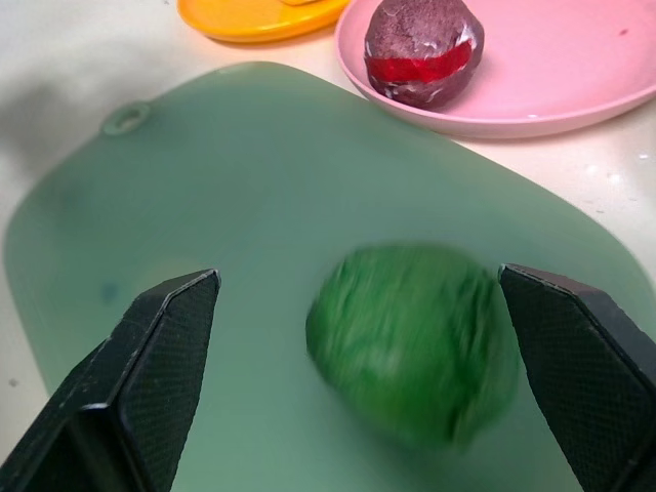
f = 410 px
Query: Depth of the ball at (413,340) from the viewer? [mm] Answer in JSON.
Result: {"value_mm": 100}
Query: Give me the range from the camera to the point at (603,221). [mm] Answer in JSON.
Result: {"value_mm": 170}
Query: The point at (405,372) vs the point at (626,320): is the first one nearer the camera? Answer in JSON.
Result: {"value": false}
Query: Estimate the distance that separates the ball at (413,340) and the point at (167,447). [mm] Answer in JSON.
Result: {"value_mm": 59}
